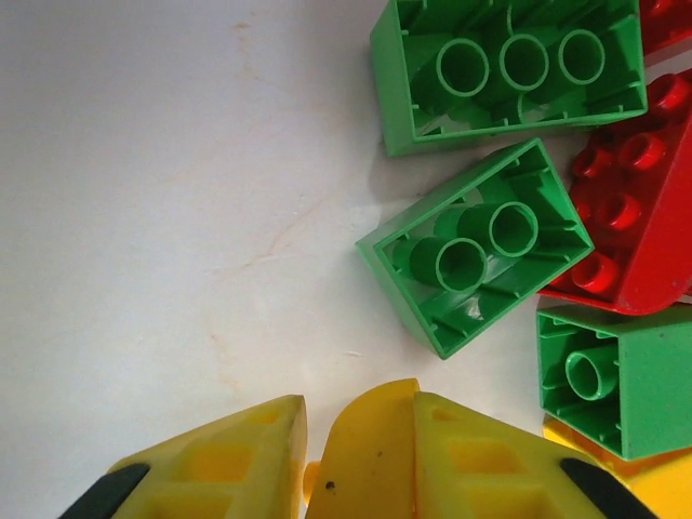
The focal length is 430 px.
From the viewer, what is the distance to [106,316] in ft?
0.34

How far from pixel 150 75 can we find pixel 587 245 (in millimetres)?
114

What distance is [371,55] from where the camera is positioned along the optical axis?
4.46 inches

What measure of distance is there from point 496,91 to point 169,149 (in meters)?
0.08

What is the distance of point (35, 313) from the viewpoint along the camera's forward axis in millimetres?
100

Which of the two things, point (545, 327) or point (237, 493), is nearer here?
point (237, 493)

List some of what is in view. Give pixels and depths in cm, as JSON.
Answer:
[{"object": "upturned green brick", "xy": [476, 249], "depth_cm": 9.9}]

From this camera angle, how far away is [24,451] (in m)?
0.10

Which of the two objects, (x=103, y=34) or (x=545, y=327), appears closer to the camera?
(x=103, y=34)

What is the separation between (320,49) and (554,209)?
2.84 inches

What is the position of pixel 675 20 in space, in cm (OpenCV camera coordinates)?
(8.1, -5.9, 10.4)

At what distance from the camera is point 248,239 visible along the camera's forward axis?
0.360 feet

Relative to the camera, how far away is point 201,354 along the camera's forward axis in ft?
0.36

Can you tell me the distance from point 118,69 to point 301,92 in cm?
4.4

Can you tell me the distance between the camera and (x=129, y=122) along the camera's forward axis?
0.335 feet

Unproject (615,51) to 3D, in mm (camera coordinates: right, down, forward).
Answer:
(68, -52, 106)

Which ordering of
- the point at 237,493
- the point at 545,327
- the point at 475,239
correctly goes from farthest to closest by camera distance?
the point at 545,327 → the point at 475,239 → the point at 237,493

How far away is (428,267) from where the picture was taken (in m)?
0.10
